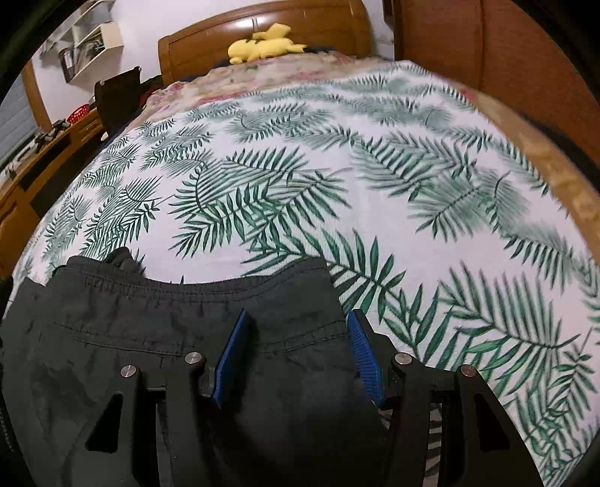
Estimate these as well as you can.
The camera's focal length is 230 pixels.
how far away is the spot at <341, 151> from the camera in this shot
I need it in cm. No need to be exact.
Estimated at 23 centimeters.
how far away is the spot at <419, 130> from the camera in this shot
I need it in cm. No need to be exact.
Estimated at 23 centimeters.
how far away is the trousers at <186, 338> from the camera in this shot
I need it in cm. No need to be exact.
Estimated at 13 centimeters.
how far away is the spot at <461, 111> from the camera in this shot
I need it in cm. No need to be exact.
Estimated at 24 centimeters.
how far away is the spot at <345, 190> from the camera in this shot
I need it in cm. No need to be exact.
Estimated at 19 centimeters.
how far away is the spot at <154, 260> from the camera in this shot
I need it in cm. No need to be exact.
Estimated at 17 centimeters.
